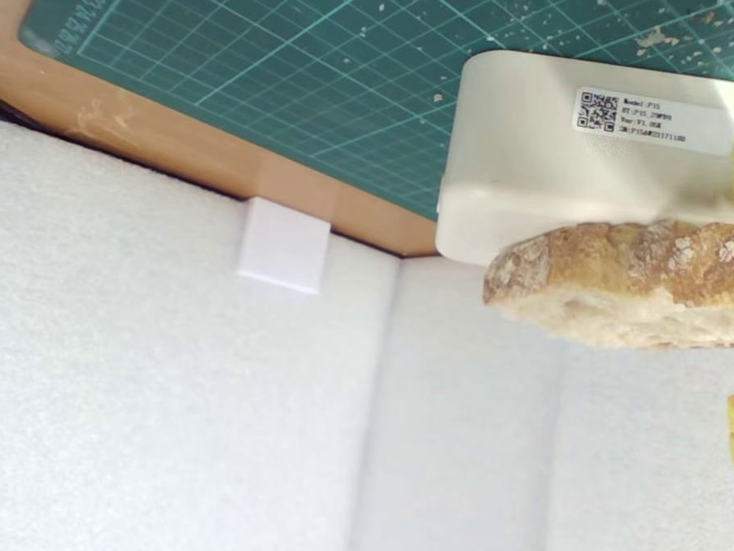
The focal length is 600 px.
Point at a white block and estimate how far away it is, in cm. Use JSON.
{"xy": [286, 234], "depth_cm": 55.4}
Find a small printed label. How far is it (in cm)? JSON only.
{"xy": [656, 120], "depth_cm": 24.0}
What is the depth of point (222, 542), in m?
0.53
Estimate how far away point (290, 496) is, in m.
0.57
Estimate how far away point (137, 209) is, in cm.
48.0
